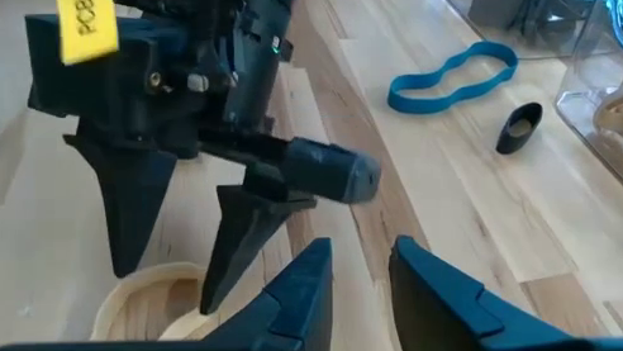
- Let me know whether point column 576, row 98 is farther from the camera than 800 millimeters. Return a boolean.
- false
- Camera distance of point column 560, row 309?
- 23.0 centimeters
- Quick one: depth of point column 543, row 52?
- 42.0 centimeters
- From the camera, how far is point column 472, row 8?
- 46.1 centimeters
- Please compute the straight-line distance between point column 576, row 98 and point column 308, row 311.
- 38.5 centimeters
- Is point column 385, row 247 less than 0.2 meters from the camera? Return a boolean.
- false
